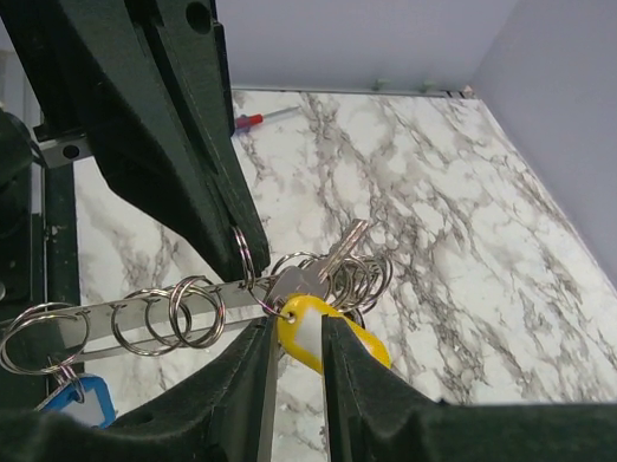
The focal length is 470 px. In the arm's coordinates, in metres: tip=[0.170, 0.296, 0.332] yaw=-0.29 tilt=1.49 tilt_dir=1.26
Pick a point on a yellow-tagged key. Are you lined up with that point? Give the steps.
Yellow-tagged key: at (298, 332)
Spot straight below the gripper: (298, 329)
Offset right in the picture ≈ 0.001 m
Offset up in the picture ≈ -0.001 m
Picture right, in the arm's axes = (cos(yaw), sin(yaw)) = (cos(-0.29), sin(-0.29)) = (0.958, -0.286)
Picture up, in the arm's axes = (-sin(yaw), cos(yaw)) = (0.286, 0.958)
Move = offset right · picture right + offset up · picture up = 0.001 · (0.958, -0.286) + (-0.001) · (0.286, 0.958) = (0.001, -0.001) m
Goal = tip + move = (0.170, 0.296) + (0.001, -0.001) = (0.171, 0.295) m
Length of the move = √(0.001² + (-0.001)²) = 0.001 m
Lined up (within 0.02 m)? 0.001 < 0.02, so yes
